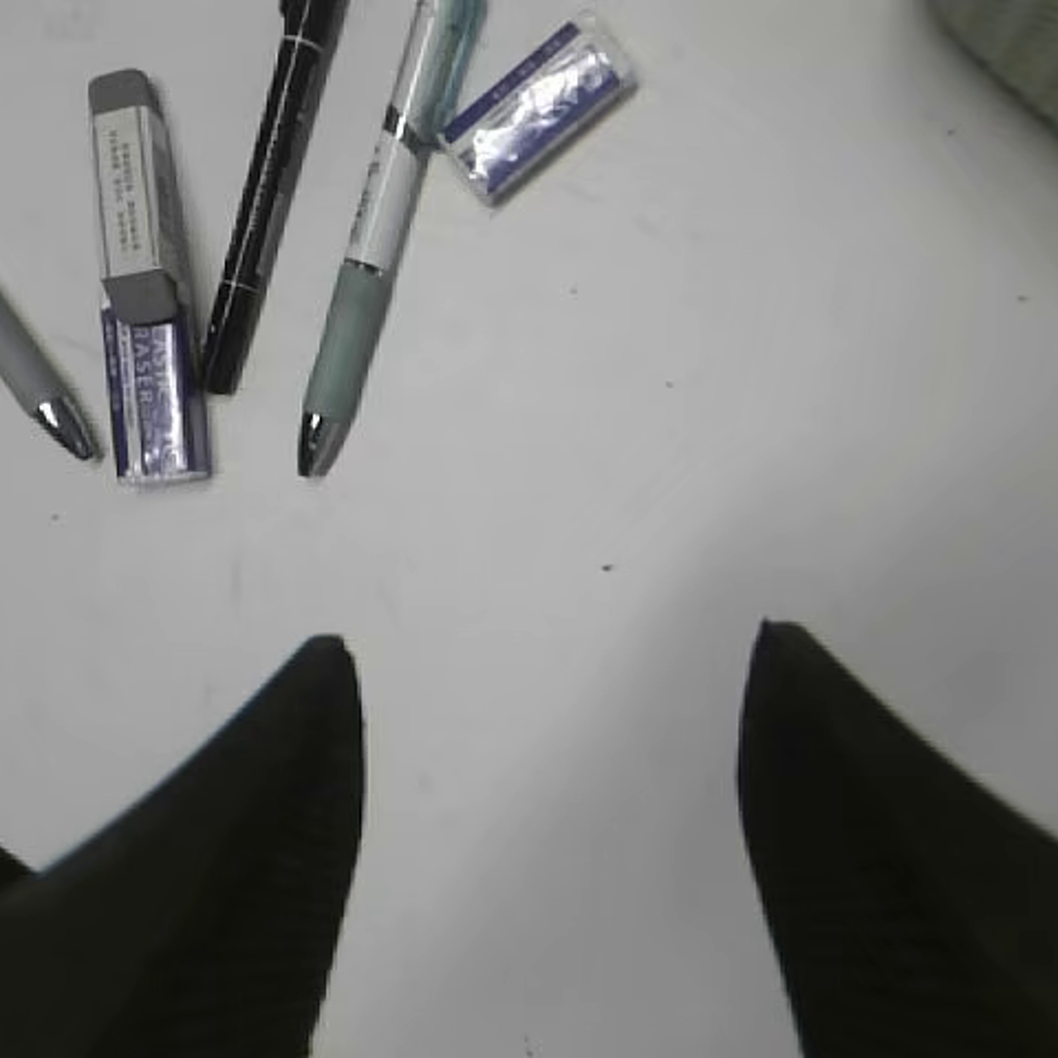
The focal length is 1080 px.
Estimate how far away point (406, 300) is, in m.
0.273
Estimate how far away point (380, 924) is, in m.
0.274
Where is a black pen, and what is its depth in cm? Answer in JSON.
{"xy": [278, 181], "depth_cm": 26.9}
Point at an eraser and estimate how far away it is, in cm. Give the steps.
Location: (576, 76)
Endpoints: (463, 170), (615, 43)
Size in the image = sqrt((615 - 463)^2 + (170 - 43)^2) = 198 px
Actual size: about 4.9 cm
Depth = focal length * actual size / size in the image = 1080 * 4.9 / 198 = 26.7 cm
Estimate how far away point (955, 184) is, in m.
0.265
